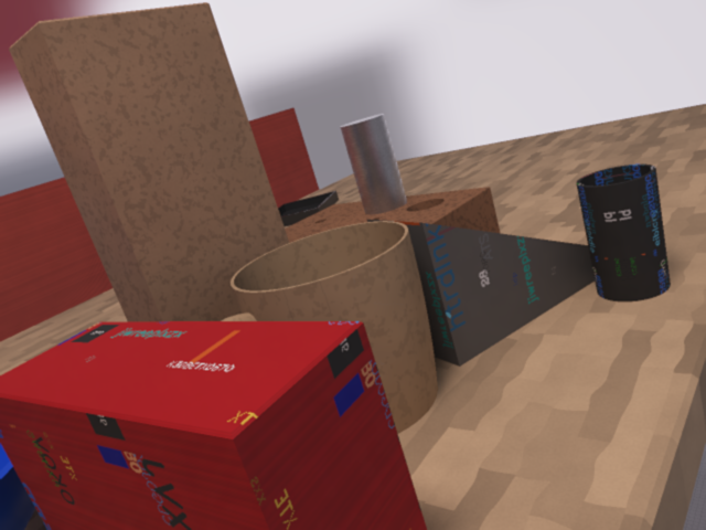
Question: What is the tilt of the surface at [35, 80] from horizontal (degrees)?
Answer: approx. 90 deg

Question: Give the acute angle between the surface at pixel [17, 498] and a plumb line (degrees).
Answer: approx. 22 deg

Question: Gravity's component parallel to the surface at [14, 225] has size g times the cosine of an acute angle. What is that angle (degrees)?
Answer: approx. 0 deg

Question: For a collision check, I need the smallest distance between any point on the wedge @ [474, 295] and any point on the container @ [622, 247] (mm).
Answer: approx. 5 millimetres

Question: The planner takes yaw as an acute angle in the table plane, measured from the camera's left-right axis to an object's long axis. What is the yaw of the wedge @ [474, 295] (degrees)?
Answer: approx. 32 deg

